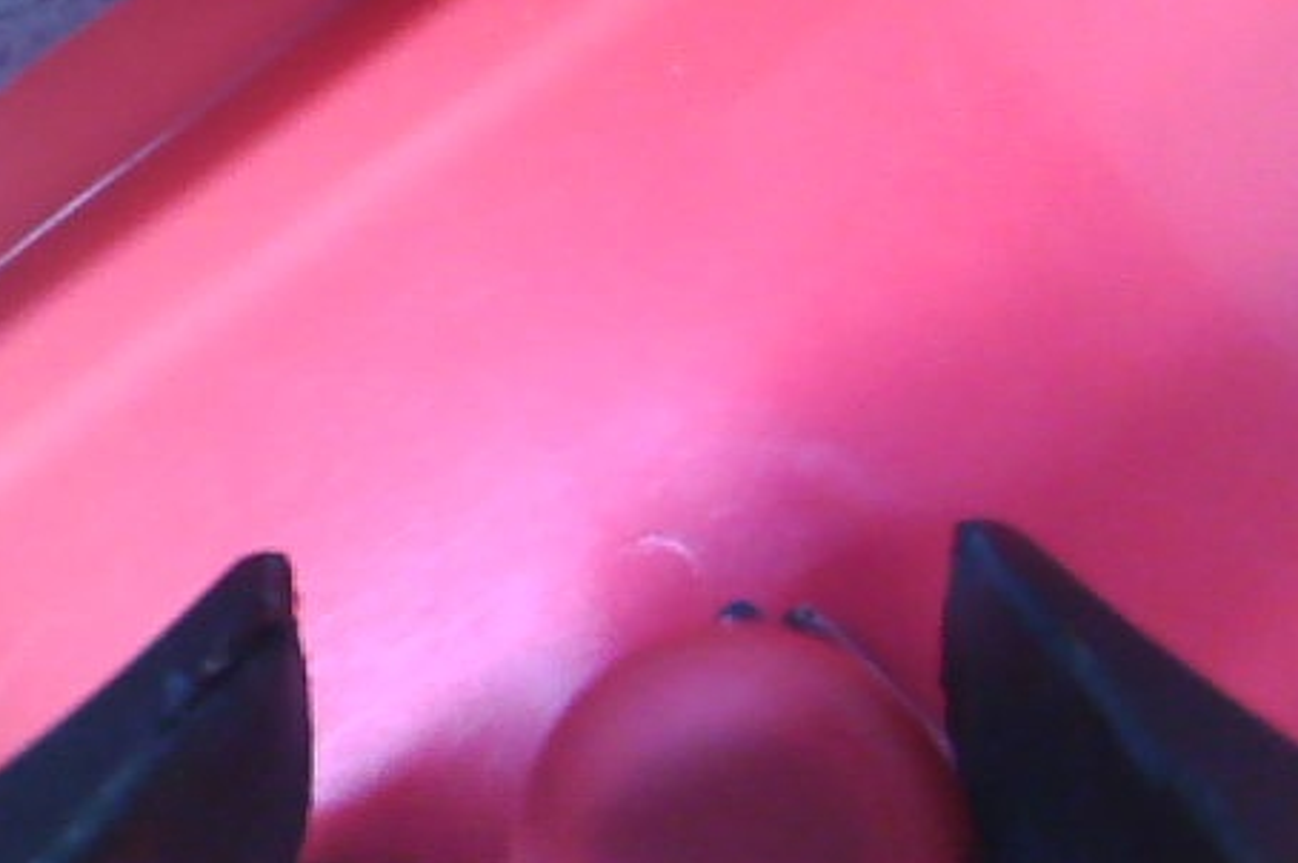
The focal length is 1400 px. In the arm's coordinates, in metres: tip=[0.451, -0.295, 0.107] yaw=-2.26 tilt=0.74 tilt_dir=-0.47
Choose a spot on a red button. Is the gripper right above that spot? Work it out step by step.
Red button: at (750, 812)
Where the gripper would land: (645, 647)
Gap right in the image ~ 0.009 m
Gap up in the image ~ -0.014 m
Image right, in the arm's axes = (cos(yaw), sin(yaw)) = (cos(-2.26), sin(-2.26)) = (-0.636, -0.772)
Image up, in the arm's axes = (-sin(yaw), cos(yaw)) = (0.772, -0.636)
Move = gap right * image right + gap up * image up = 0.009 * (-0.636, -0.772) + (-0.014) * (0.772, -0.636) = (-0.017, 0.002) m
Target = tip + move = (0.451, -0.295) + (-0.017, 0.002) = (0.434, -0.293) m
Distance to move = sqrt((-0.017)**2 + 0.002**2) = 0.017 m
Lined up (within 0.02 m)? 0.017 < 0.02, so yes
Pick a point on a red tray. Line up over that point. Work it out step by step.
Red tray: at (902, 178)
Where the gripper would land: (645, 647)
Gap right in the image ~ 0.024 m
Gap up in the image ~ 0.069 m
Image right, in the arm's axes = (cos(yaw), sin(yaw)) = (cos(-2.26), sin(-2.26)) = (-0.636, -0.772)
Image up, in the arm's axes = (-sin(yaw), cos(yaw)) = (0.772, -0.636)
Move = gap right * image right + gap up * image up = 0.024 * (-0.636, -0.772) + 0.069 * (0.772, -0.636) = (0.038, -0.062) m
Target = tip + move = (0.451, -0.295) + (0.038, -0.062) = (0.489, -0.357) m
Distance to move = sqrt(0.038**2 + (-0.062)**2) = 0.073 m
Lined up to begin with (within 0.02 m)? 0.073 >= 0.02, so no
